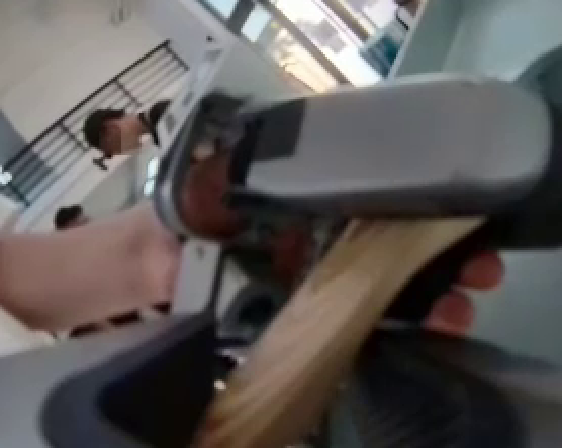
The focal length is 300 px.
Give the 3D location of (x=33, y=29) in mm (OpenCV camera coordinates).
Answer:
(-4703, -3424, 3958)

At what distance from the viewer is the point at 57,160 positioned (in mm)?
4347

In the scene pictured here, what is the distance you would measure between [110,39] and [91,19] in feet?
2.056

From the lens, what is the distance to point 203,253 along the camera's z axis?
13.5cm

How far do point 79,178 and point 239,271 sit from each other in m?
5.415

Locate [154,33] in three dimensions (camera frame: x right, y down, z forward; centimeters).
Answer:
(-260.2, -378.0, 508.4)

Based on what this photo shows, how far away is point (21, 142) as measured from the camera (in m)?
4.098

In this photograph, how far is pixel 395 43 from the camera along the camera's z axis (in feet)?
7.848

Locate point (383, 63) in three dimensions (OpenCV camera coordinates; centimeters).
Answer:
(100.7, -153.0, 258.6)

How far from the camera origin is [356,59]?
3787 millimetres

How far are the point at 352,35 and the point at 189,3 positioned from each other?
9.727 ft

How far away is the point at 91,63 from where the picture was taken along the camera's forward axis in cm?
456.3

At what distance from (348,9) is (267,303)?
4233 mm

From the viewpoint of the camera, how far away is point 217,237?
0.130m

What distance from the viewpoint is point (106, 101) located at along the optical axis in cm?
469.3

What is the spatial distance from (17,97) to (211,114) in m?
6.350

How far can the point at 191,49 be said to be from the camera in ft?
16.454

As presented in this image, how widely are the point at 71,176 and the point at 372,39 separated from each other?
4.813m
